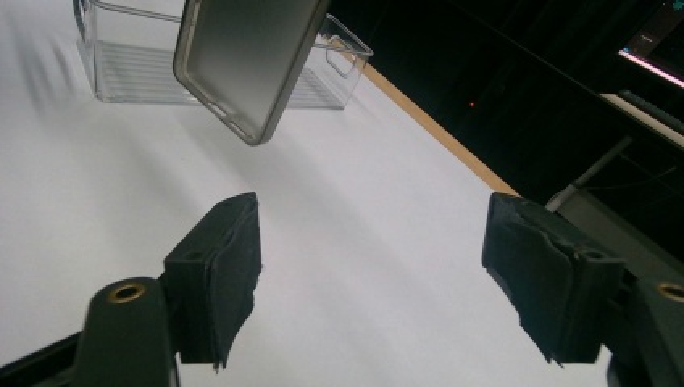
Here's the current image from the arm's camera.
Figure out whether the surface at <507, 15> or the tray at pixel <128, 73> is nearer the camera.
the tray at pixel <128, 73>
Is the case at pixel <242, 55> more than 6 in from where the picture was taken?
yep
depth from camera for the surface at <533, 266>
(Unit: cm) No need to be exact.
8 cm
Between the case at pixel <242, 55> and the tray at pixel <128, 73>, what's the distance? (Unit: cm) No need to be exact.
16 cm
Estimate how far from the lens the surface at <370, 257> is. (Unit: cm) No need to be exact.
26 cm
